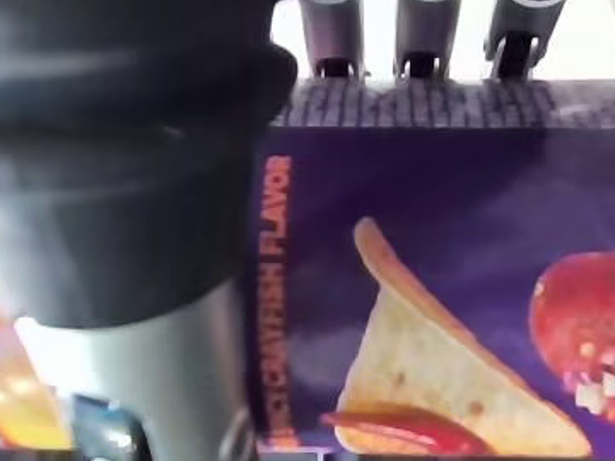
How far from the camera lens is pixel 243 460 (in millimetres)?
86

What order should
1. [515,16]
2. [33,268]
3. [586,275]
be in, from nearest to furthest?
[33,268], [586,275], [515,16]

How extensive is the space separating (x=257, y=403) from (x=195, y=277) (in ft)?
0.109

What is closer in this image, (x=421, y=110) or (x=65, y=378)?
(x=65, y=378)

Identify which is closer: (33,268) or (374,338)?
(33,268)

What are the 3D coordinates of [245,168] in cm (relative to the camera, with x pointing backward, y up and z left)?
(-6.1, 0.7, 0.7)

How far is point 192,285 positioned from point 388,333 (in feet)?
0.112

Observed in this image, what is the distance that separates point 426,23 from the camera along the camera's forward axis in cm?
12.1

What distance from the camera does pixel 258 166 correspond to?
8.3 cm

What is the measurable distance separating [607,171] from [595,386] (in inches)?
1.39

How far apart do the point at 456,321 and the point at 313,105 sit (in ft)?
0.150

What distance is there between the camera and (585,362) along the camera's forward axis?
8.2 cm

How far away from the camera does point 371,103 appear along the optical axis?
9.4cm

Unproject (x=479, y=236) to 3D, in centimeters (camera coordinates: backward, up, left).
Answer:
(-8.2, -0.1, -2.8)

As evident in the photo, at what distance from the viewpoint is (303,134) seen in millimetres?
88

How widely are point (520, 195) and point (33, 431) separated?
0.304 ft

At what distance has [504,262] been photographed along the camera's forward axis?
8.2 centimetres

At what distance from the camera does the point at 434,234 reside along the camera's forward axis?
0.271 ft

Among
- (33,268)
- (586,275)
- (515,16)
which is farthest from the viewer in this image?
(515,16)

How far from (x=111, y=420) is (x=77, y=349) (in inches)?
0.49

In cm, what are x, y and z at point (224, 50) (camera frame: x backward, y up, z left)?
(-5.0, 1.8, 0.8)

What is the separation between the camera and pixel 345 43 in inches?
5.02
